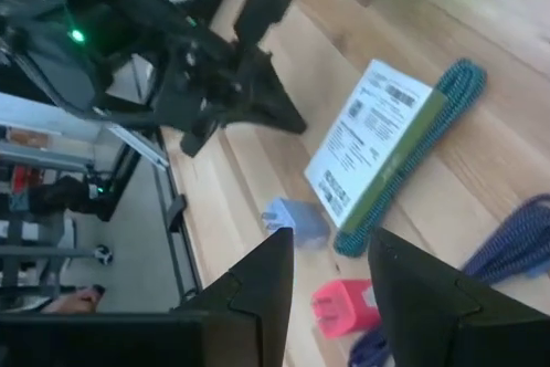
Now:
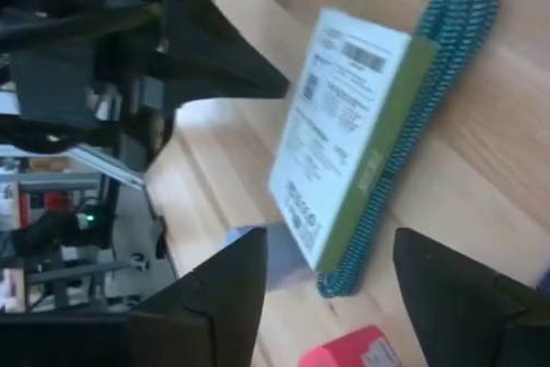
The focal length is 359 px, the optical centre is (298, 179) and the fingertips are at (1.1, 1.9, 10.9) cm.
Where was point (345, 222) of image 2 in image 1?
[367, 199]
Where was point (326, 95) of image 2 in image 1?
[368, 115]
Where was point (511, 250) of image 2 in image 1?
[470, 227]
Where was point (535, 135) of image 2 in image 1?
[493, 160]
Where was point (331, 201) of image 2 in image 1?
[361, 184]
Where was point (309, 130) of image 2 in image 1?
[350, 137]
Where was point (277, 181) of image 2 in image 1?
[313, 170]
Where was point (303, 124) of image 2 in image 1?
[345, 132]
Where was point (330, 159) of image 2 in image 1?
[364, 156]
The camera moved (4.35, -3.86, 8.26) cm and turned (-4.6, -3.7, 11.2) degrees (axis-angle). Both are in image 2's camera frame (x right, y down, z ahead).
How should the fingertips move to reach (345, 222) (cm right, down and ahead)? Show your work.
Match in image 1: (367, 199)
Lens distortion: small
With the camera's turn undone = (367, 199) rotated by (4.6, 3.7, -11.2) degrees = (391, 154)
Parallax in y = 154 - 222 = -68 px
Pixels from centre = 154 - 179 = -25 px
Depth = (focal length * move down - pixels from centre * move ahead) / parallax = (359 * (-3.86) - (-25) * 8.26) / (-68) = (-1385.74 - (-206.5)) / (-68) = -1179.24 / (-68) = 17.3 cm
Right of the camera = (x - centre x) * depth / focal length = (345 - 298) * 17.3 / 359 = 2.3 cm
Down from the camera = (y - centre y) * depth / focal length = (222 - 179) * 17.3 / 359 = 2.1 cm
Offset = (right, down, depth) - fingertips = (2.3, 2.1, 17.3) - (1.1, 1.9, 10.9) = (1.2, 0.2, 6.4) cm
If I closed now, would that point be between the fingertips? no
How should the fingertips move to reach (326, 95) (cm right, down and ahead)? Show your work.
Match in image 1: (368, 115)
Lens distortion: small
With the camera's turn undone = (368, 115) rotated by (4.6, 3.7, -11.2) degrees = (377, 69)
Parallax in x = 377 - 326 = 51 px
Pixels from centre = 377 - 298 = 79 px
Depth = (focal length * move right - pixels from centre * move ahead) / parallax = (359 * 4.35 - 79 * 8.26) / 51 = (1561.65 - 652.54) / 51 = 909.11 / 51 = 17.8 cm
Right of the camera = (x - centre x) * depth / focal length = (326 - 298) * 17.8 / 359 = 1.4 cm
Down from the camera = (y - centre y) * depth / focal length = (95 - 179) * 17.8 / 359 = -4.2 cm
Offset = (right, down, depth) - fingertips = (1.4, -4.2, 17.8) - (1.1, 1.9, 10.9) = (0.3, -6.1, 6.9) cm
If I closed now, would that point be between the fingertips? no
